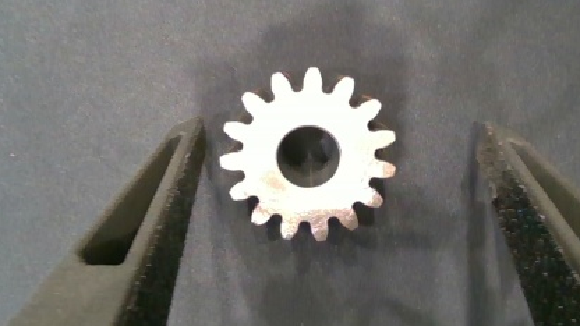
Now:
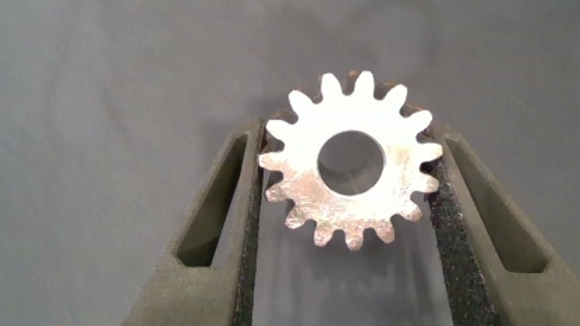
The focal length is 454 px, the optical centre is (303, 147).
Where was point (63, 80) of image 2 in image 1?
[177, 77]
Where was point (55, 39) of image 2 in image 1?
[174, 19]
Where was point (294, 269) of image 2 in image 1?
out of view
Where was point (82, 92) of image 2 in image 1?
[201, 98]
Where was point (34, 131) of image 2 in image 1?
[128, 140]
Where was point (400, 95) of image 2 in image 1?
moved
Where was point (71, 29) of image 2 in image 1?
[199, 9]
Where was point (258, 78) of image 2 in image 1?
[444, 116]
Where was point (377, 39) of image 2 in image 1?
out of view
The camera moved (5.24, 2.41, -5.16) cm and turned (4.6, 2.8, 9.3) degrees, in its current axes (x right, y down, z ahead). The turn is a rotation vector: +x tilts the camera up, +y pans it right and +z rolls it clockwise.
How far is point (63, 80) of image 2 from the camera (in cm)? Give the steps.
Same point in image 1: (177, 77)
Lens distortion: small
Corrected for the turn = (177, 77) rotated by (-4.6, -2.8, -9.3) degrees = (147, 136)
Disparity in x = 147 - 63 = 84 px
Pixels from centre = 147 - 303 = -156 px
Depth = (focal length * move right - pixels from centre * move ahead) / disparity = (454 * 5.24 - (-156) * (-5.16)) / 84 = (2378.96 - 804.96) / 84 = 1574 / 84 = 18.7 cm
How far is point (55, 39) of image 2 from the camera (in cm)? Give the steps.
Same point in image 1: (174, 19)
Lens distortion: small
Corrected for the turn = (174, 19) rotated by (-4.6, -2.8, -9.3) degrees = (136, 80)
Disparity in x = 136 - 55 = 81 px
Pixels from centre = 136 - 303 = -167 px
Depth = (focal length * move right - pixels from centre * move ahead) / disparity = (454 * 5.24 - (-167) * (-5.16)) / 81 = (2378.96 - 861.72) / 81 = 1517.24 / 81 = 18.7 cm
